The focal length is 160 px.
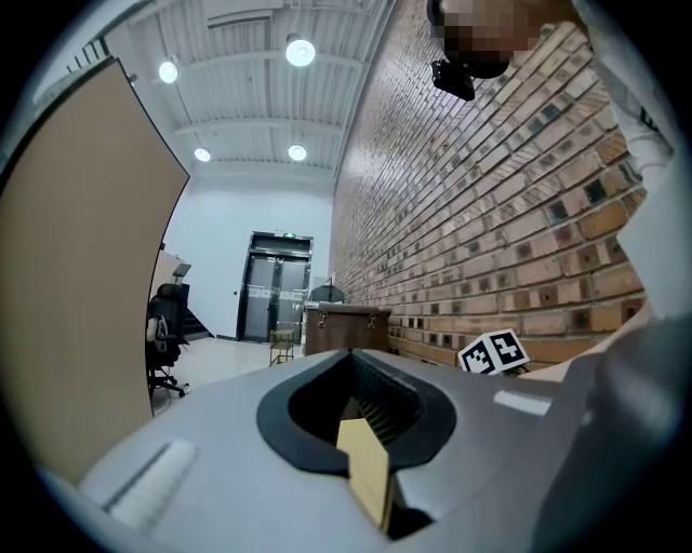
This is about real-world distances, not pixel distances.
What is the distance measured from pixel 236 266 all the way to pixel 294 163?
3.968 metres

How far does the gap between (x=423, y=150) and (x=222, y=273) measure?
502.5 centimetres

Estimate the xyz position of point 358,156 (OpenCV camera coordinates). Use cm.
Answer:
(17.9, -184.2, 221.9)

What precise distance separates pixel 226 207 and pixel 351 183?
418.1cm

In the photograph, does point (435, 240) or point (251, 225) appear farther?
point (251, 225)

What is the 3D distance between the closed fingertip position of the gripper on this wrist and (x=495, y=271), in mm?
497

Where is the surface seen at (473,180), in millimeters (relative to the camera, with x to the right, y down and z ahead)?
(438, -324, 438)

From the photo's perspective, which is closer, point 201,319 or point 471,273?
point 471,273

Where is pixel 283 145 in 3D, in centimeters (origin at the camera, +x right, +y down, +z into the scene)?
(-195.6, -400.3, 410.6)

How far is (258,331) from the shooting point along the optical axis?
12.990ft

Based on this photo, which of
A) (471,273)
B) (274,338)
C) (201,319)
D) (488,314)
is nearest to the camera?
(488,314)

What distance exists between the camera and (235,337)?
3657mm

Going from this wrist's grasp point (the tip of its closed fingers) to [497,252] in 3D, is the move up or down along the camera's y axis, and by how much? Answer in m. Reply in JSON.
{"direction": "up", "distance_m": 0.115}

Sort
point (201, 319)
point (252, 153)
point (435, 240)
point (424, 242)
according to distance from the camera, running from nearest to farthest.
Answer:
point (435, 240), point (424, 242), point (201, 319), point (252, 153)

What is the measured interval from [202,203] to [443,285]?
640.0 cm

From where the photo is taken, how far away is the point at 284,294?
432.3 cm

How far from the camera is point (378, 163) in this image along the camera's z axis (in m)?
1.337

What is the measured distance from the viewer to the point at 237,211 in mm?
4254

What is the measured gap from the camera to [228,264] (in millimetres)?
3965

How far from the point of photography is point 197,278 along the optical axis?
360.6 cm

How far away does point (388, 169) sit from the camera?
1134 mm

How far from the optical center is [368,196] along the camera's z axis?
159.9 centimetres

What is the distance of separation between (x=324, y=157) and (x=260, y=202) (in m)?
2.583

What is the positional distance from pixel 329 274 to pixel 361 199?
2.655 m

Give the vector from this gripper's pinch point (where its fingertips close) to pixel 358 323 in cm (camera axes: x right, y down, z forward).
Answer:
(4.4, 17.1, 60.4)

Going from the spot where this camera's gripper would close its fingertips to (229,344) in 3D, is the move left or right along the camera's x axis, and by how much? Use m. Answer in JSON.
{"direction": "left", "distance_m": 2.811}

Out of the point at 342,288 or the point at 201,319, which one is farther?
the point at 201,319
